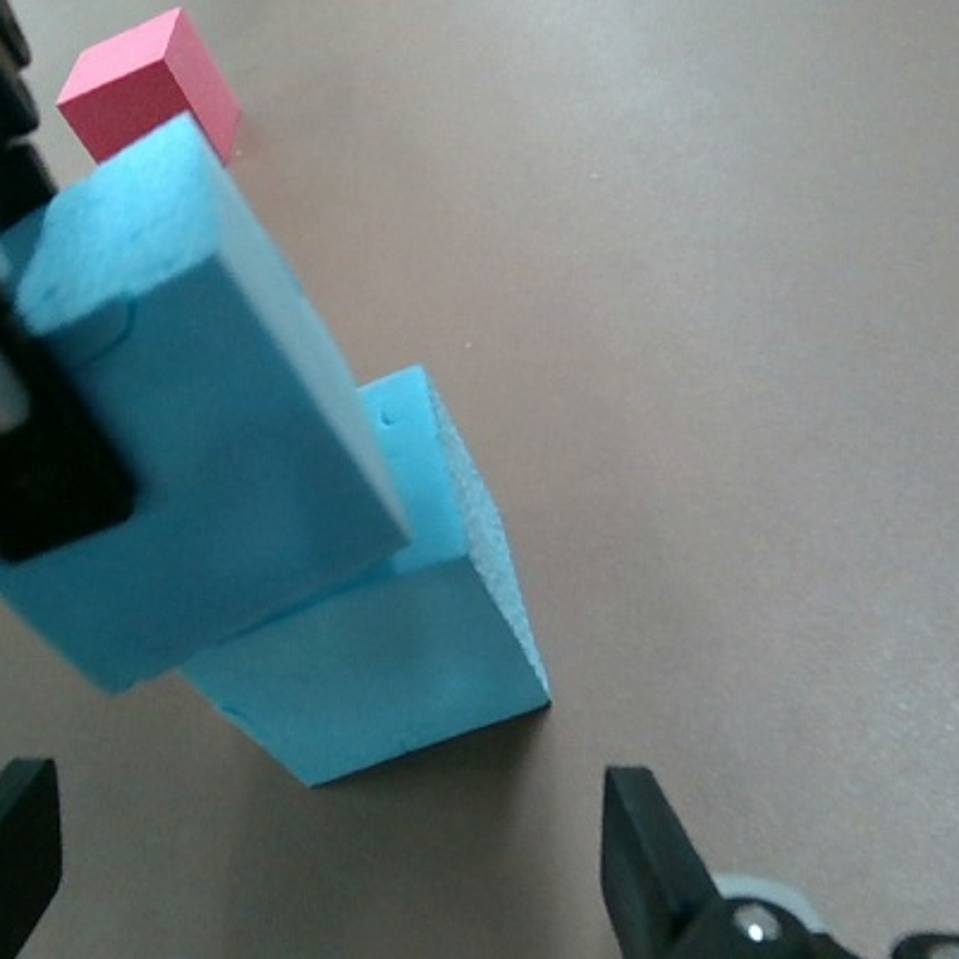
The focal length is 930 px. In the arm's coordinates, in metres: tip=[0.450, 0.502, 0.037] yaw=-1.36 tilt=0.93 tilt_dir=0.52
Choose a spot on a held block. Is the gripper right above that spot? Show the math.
Held block: at (178, 419)
Where the gripper would land: (339, 785)
Gap right in the picture ≈ 0.007 m (measured parallel to the ground, though from here the point appears left of the landing spot)
Gap up in the picture ≈ 0.024 m
Picture right, in the arm's axes = (cos(yaw), sin(yaw)) = (cos(-1.36), sin(-1.36)) = (0.209, -0.978)
Picture up, in the arm's axes = (-sin(yaw), cos(yaw)) = (0.978, 0.209)
Move = gap right × picture right + gap up × picture up = 0.007 × (0.209, -0.978) + 0.024 × (0.978, 0.209) = (0.025, -0.002) m
Goal = tip + move = (0.450, 0.502) + (0.025, -0.002) = (0.475, 0.500) m
Length of the move = √(0.025² + (-0.002)²) = 0.025 m
Lined up (within 0.02 m)? 0.025 ≥ 0.02, so no
